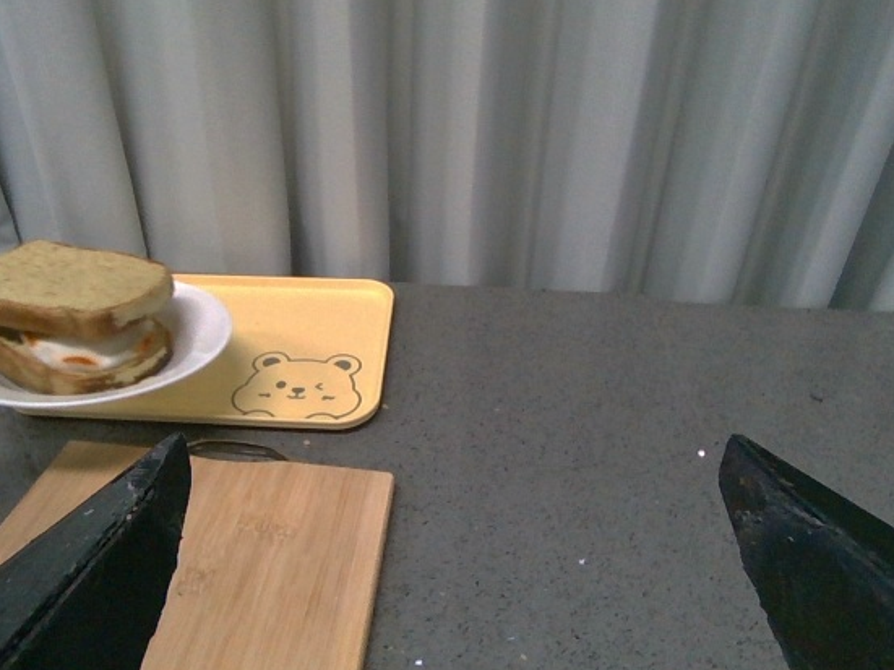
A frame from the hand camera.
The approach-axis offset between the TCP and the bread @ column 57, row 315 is 27.1 centimeters.
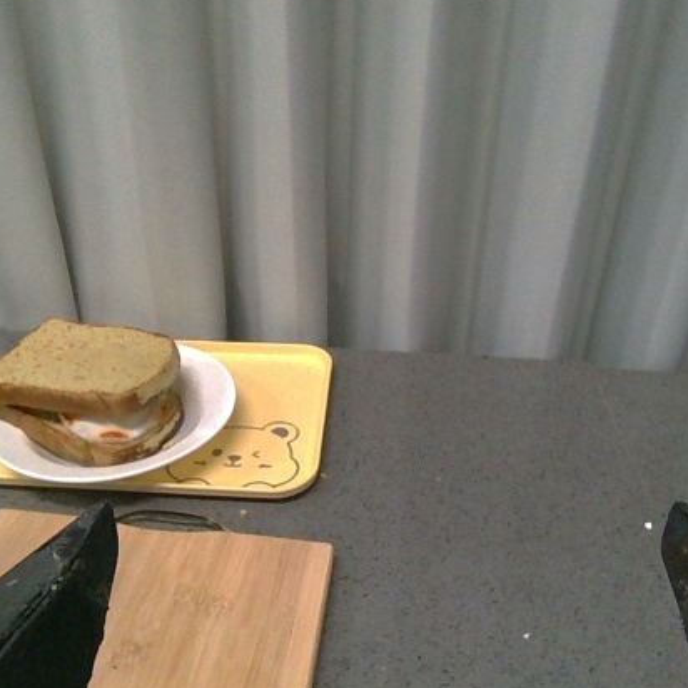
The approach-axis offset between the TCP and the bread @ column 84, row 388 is 33.8 centimeters.
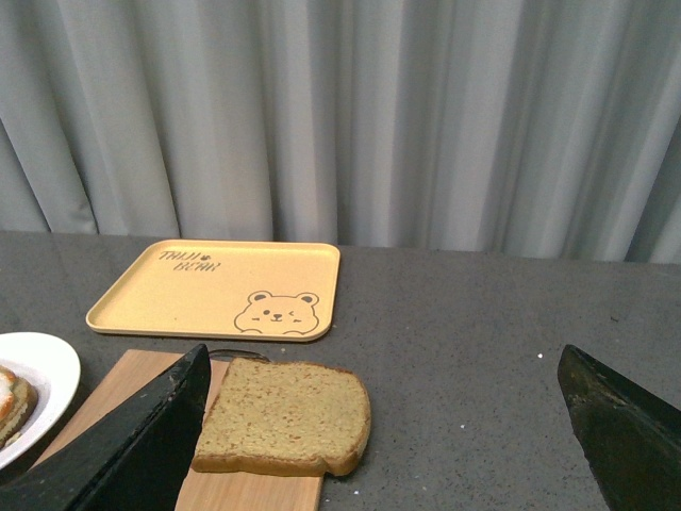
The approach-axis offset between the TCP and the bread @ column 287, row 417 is 18.4 centimeters.
